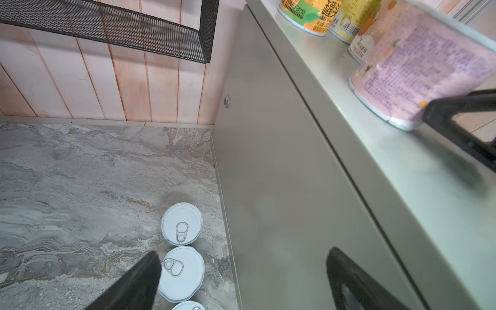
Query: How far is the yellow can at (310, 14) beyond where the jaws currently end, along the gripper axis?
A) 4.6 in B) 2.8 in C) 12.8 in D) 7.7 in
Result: D) 7.7 in
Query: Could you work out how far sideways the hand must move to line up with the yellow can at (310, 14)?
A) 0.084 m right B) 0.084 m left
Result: A) 0.084 m right
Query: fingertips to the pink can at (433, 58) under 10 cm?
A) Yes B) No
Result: B) No
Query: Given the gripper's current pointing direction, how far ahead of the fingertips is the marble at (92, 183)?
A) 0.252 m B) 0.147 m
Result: A) 0.252 m
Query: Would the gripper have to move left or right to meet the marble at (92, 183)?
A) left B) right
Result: A) left
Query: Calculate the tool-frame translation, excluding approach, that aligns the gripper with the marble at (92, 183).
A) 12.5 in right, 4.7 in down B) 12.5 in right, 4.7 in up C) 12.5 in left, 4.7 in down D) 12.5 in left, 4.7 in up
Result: C) 12.5 in left, 4.7 in down
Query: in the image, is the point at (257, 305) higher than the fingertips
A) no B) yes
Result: A) no
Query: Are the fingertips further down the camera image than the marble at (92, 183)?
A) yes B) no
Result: A) yes
